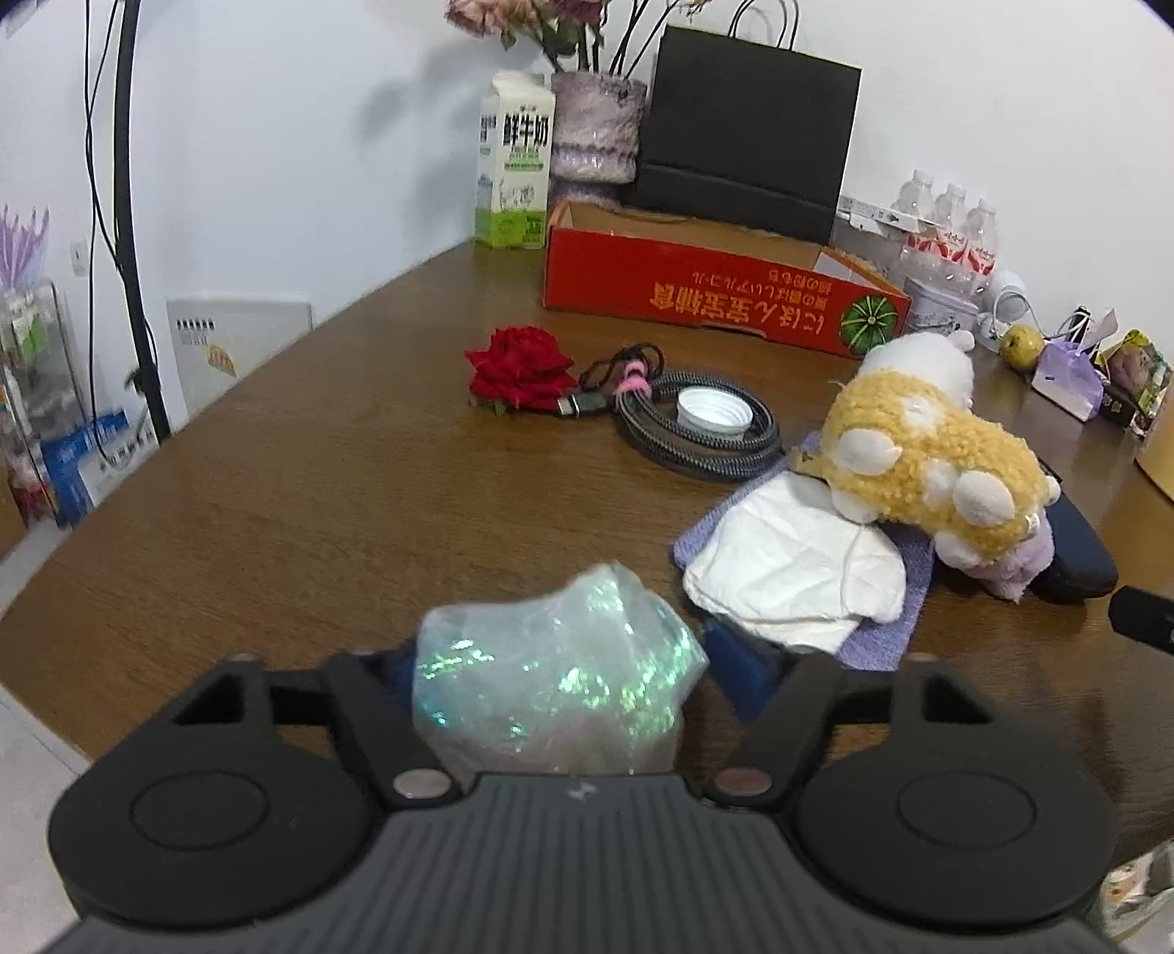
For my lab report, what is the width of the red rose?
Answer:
5.1 centimeters.
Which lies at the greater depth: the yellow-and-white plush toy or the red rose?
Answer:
The red rose.
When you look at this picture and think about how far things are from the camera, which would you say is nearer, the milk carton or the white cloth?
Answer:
The white cloth.
